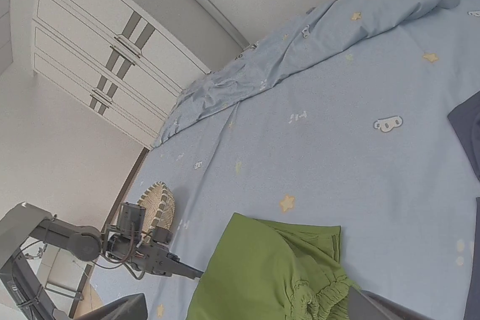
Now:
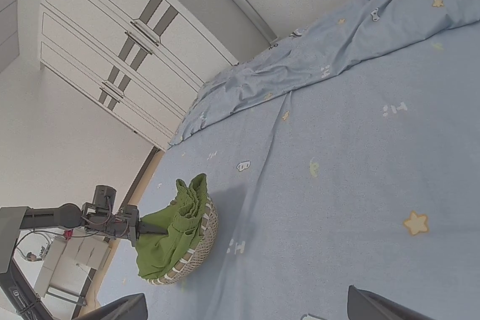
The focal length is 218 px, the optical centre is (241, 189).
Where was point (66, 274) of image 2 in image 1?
[63, 271]
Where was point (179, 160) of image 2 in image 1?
[158, 161]
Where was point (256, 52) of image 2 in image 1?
[226, 61]
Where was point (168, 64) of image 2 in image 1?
[150, 74]
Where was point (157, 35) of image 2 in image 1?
[139, 48]
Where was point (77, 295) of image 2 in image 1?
[74, 290]
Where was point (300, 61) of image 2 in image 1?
[246, 76]
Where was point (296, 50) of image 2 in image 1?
[247, 64]
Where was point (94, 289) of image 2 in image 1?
[88, 283]
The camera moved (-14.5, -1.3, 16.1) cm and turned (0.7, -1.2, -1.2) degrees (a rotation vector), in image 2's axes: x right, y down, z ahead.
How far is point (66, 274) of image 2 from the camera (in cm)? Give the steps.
In image 1: (63, 271)
Lens distortion: too large to triangulate
Estimated depth: about 244.6 cm
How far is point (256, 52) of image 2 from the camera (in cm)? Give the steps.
In image 1: (226, 61)
Lens distortion: too large to triangulate
Estimated depth: about 135.7 cm
